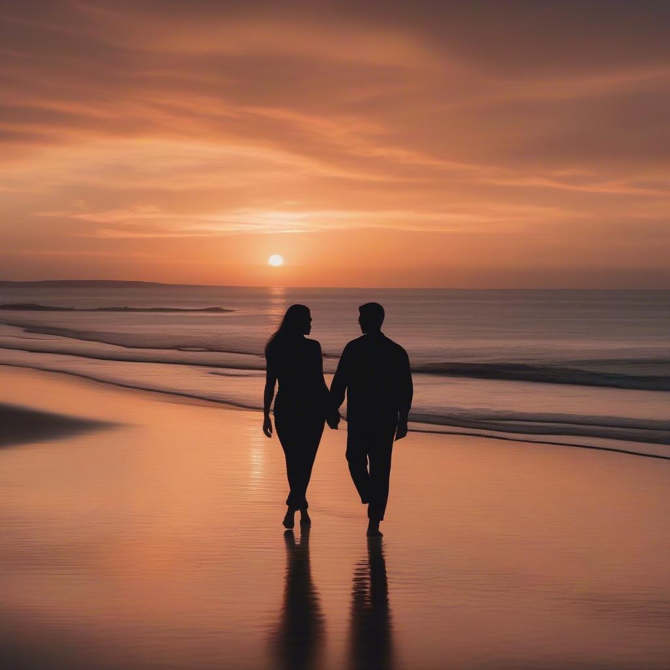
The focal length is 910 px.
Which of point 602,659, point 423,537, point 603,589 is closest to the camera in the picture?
point 602,659

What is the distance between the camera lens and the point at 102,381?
930 inches

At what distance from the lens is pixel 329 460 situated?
37.0 ft

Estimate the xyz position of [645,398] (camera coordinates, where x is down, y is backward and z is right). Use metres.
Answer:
(1.55, -22.14, 7.53)

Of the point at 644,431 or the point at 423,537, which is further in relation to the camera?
the point at 644,431

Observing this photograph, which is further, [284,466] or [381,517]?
[284,466]

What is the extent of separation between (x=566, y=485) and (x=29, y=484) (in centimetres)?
568

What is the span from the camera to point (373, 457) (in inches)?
296

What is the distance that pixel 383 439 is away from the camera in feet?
24.6

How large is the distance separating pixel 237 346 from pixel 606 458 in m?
34.0

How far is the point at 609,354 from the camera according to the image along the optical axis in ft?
141

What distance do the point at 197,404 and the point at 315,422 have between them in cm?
1057

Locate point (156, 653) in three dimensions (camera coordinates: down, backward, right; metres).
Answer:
(1.64, -4.70, -0.92)

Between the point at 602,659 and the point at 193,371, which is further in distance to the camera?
the point at 193,371

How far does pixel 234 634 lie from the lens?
5.04 meters

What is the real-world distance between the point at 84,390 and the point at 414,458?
11.5 metres

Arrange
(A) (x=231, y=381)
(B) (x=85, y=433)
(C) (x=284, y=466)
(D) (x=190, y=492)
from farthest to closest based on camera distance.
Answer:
(A) (x=231, y=381) > (B) (x=85, y=433) > (C) (x=284, y=466) > (D) (x=190, y=492)

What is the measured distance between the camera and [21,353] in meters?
35.1

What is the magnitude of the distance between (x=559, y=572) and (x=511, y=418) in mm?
10890

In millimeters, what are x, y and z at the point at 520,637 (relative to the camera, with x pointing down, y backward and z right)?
(1670, -5035, 1023)

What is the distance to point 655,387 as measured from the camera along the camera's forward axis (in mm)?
25453

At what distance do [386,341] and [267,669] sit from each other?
3.55 metres

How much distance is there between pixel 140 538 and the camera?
7.28 meters
